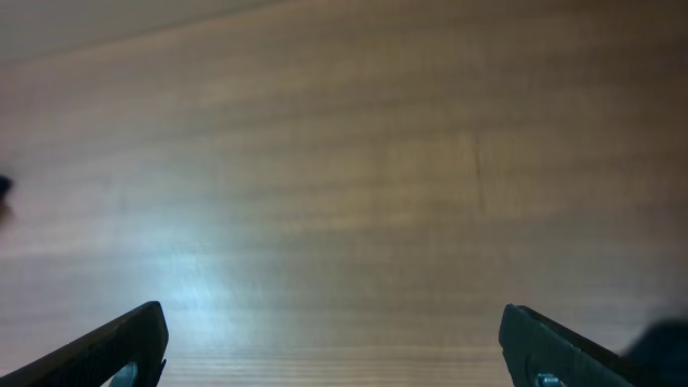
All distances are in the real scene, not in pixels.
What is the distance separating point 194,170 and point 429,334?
0.337 meters

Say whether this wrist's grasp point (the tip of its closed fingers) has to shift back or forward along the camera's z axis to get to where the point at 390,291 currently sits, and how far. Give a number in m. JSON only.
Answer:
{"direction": "forward", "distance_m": 0.240}

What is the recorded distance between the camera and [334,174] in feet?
1.310

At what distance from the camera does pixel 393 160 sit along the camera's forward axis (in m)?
0.390

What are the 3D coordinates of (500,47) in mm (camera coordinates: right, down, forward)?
(194, -176, 421)

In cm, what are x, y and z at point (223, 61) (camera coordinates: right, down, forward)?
(-17.5, -19.5, 51.7)

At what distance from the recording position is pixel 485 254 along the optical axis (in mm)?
330

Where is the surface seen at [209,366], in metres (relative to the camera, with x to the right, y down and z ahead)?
(-0.130, 0.172, 0.342)

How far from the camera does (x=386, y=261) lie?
347mm

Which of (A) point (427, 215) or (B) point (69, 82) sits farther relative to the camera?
(B) point (69, 82)

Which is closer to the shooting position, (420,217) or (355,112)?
(420,217)

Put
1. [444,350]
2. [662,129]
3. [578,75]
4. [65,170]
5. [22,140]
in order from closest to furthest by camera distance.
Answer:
[444,350], [662,129], [578,75], [65,170], [22,140]

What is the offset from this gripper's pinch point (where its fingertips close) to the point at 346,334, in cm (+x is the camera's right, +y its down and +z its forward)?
(0.6, 9.9, 23.2)

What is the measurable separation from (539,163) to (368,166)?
0.176 meters

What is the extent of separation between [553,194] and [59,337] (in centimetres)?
55.2

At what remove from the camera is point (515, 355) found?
8.9 cm

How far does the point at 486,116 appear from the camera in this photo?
387mm

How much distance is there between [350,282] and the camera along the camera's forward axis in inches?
13.63

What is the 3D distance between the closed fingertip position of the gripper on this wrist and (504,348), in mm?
46

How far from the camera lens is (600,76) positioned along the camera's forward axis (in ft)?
1.239

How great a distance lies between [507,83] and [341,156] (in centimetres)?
20.9

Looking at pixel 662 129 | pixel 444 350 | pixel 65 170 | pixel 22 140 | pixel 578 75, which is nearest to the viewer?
pixel 444 350

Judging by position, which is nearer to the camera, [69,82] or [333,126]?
[333,126]

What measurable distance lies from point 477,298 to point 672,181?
212 millimetres

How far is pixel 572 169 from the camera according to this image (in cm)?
34.4

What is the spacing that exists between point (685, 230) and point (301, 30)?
0.494 meters

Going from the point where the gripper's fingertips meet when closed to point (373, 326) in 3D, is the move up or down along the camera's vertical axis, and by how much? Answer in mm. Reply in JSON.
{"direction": "down", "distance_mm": 90}
